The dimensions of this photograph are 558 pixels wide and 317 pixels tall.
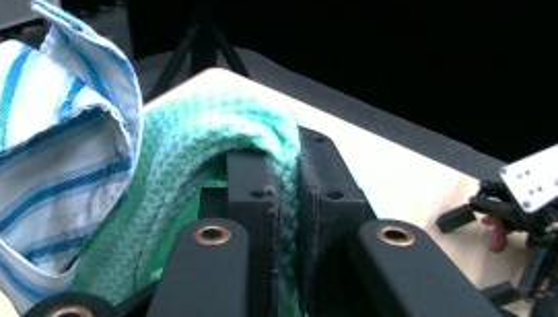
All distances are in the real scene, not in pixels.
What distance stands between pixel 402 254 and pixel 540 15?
3.673 feet

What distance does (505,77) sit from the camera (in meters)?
1.094

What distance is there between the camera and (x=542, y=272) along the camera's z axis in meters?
0.434

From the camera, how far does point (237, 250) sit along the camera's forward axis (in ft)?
0.215

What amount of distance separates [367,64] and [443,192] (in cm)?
81.4

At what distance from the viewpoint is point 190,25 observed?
5.464 feet

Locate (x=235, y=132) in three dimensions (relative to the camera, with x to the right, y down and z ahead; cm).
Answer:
(-0.9, -0.5, 9.3)

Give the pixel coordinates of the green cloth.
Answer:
(186, 167)

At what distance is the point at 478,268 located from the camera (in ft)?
1.638

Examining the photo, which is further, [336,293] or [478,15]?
[478,15]

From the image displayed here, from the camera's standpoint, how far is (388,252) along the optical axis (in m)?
0.067

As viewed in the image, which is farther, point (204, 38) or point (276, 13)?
point (204, 38)

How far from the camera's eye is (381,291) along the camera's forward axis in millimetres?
62

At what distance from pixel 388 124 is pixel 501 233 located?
137.6 cm

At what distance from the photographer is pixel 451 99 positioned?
1.208 meters

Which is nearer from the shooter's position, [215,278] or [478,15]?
[215,278]

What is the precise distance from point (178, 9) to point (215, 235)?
1.742 meters

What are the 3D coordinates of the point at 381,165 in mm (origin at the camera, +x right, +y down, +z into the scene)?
(135, 9, 608)
